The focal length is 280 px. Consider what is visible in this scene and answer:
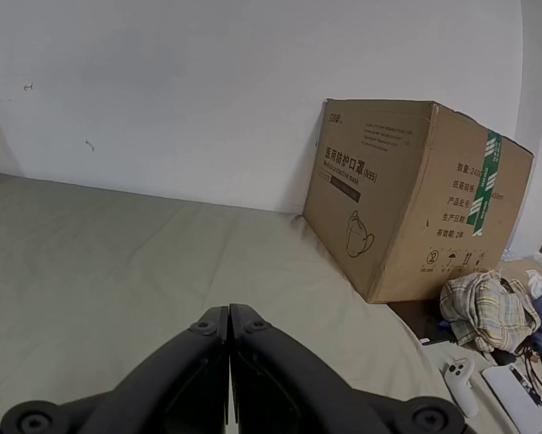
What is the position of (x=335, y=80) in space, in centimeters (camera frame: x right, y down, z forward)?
(28.2, -56.1, 107.4)

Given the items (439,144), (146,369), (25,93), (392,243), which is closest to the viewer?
(146,369)

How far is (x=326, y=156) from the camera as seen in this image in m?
1.07

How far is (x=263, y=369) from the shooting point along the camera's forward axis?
0.255ft

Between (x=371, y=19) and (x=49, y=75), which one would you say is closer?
(x=49, y=75)

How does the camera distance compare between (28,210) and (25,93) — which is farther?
(25,93)

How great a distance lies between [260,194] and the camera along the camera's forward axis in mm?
1205

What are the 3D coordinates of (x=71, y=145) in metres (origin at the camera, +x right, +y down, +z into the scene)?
(-0.826, -0.283, 0.944)

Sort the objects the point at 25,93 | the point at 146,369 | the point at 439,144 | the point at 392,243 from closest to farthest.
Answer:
the point at 146,369, the point at 439,144, the point at 392,243, the point at 25,93

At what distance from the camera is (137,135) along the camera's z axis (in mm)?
997

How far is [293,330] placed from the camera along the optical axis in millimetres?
551

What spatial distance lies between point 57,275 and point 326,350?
0.58 m

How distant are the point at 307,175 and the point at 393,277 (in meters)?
0.65

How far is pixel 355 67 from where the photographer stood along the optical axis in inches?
42.07

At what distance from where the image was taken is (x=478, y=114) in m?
1.29

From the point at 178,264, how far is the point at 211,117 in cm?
62.7

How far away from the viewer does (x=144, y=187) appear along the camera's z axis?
3.557ft

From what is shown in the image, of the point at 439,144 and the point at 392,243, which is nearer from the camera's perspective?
the point at 439,144

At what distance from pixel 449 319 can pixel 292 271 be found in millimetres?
457

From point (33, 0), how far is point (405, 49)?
5.605ft

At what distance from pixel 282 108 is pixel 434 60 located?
85.7cm

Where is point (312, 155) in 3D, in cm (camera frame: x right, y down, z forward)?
(18.1, -26.0, 118.5)

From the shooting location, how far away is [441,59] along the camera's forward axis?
44.20 inches
